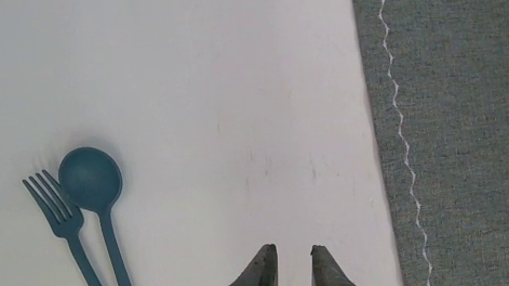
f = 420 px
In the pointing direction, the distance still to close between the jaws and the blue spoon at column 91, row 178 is 11.7 centimeters.
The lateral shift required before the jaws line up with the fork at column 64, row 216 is 16.5 centimeters left.
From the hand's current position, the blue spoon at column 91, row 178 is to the left.
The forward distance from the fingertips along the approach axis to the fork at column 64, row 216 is 10.3 centimeters.
